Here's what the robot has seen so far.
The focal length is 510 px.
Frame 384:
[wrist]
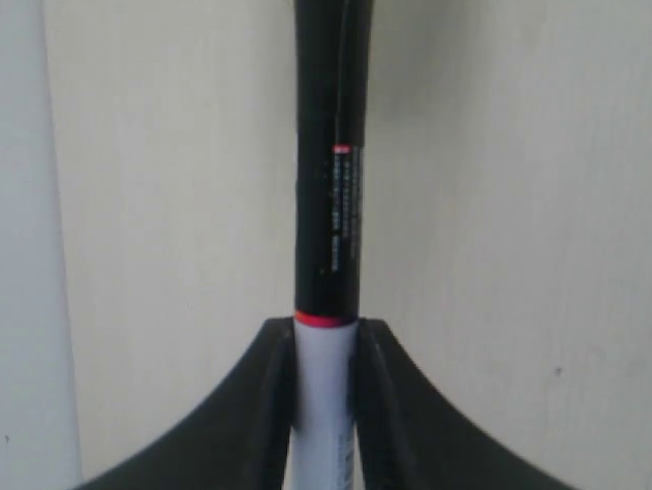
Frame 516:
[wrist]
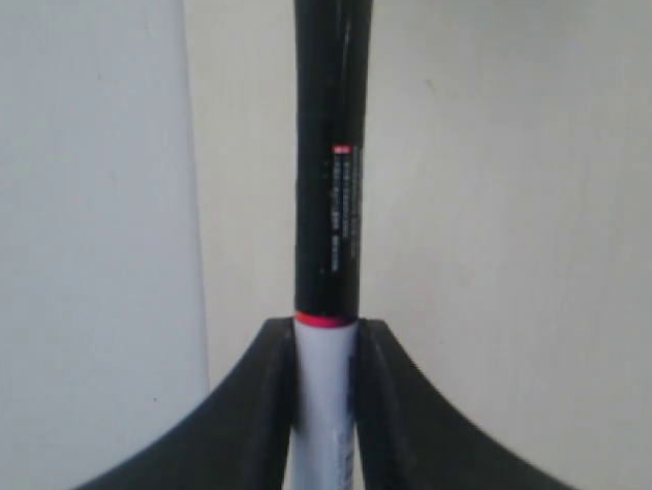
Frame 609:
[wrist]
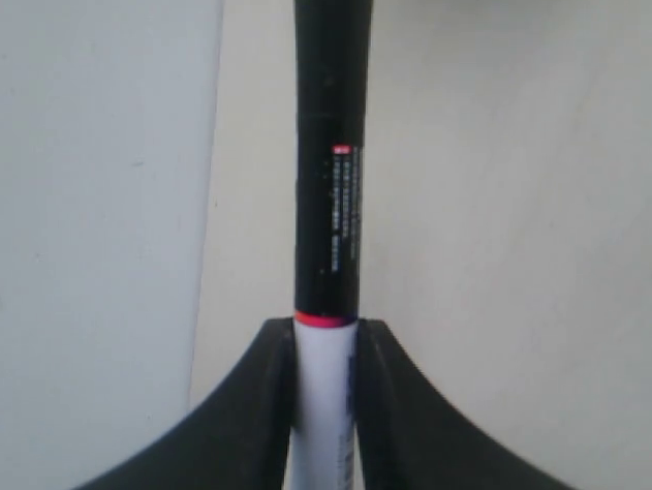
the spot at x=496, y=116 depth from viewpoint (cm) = 13.8
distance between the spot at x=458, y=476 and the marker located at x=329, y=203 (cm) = 5.0
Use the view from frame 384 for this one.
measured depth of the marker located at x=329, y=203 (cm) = 9.5
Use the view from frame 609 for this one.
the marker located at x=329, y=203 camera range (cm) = 9.5
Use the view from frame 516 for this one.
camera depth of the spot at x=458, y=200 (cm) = 16.1
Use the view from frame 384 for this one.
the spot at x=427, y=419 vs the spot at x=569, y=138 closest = spot at x=427, y=419
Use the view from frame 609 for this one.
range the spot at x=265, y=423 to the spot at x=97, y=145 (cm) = 24.2
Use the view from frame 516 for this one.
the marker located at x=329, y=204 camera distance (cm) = 9.5
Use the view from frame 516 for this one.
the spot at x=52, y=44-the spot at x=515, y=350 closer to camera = spot at x=515, y=350
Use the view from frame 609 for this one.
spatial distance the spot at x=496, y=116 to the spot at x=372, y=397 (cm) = 8.6
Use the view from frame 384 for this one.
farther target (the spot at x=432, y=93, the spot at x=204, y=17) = spot at x=204, y=17
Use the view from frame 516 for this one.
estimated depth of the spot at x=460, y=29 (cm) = 14.5
